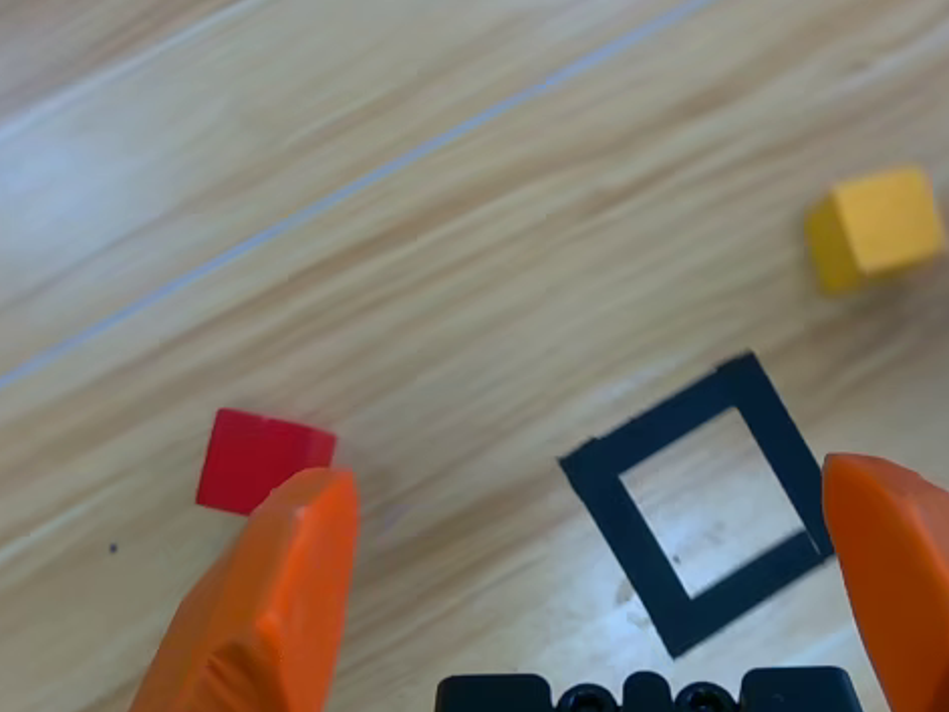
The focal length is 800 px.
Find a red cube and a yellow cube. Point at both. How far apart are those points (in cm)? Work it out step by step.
Red cube: at (256, 454), depth ~ 31.2 cm
Yellow cube: at (875, 228), depth ~ 33.0 cm
Gap across the image ~ 26.9 cm
Depth gap = 33.0 - 31.2 = 1.8 cm
Distance = sqrt(gap across the image**2 + depth gap**2) = sqrt(26.9**2 + 1.8**2) = 27.0 cm
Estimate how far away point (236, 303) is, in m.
0.355
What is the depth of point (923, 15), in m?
0.376
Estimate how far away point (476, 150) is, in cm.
36.3
